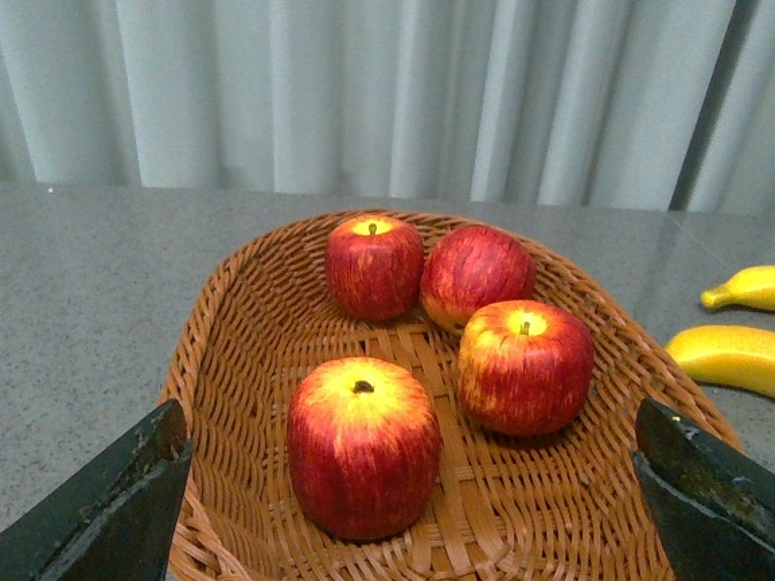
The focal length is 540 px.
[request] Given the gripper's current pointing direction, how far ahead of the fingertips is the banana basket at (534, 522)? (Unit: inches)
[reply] 3.2 in
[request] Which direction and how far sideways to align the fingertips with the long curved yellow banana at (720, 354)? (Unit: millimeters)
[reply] right by 228 mm
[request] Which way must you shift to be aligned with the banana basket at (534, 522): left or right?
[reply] right
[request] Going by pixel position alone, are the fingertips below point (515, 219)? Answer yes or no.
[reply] yes
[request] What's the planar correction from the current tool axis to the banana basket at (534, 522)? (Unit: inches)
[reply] right by 2.9 in / down by 5.6 in
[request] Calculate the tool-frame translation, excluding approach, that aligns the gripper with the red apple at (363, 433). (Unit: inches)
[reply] left by 0.2 in / down by 3.3 in
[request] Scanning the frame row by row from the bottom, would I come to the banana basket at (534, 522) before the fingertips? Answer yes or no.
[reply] yes
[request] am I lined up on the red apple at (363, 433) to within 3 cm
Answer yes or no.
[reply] no
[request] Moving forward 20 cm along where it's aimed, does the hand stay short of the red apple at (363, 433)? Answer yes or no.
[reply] no
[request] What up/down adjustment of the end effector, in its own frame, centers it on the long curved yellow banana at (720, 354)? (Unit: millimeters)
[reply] down by 136 mm
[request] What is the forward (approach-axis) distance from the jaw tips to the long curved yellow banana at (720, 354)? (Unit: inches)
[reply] 7.9 in
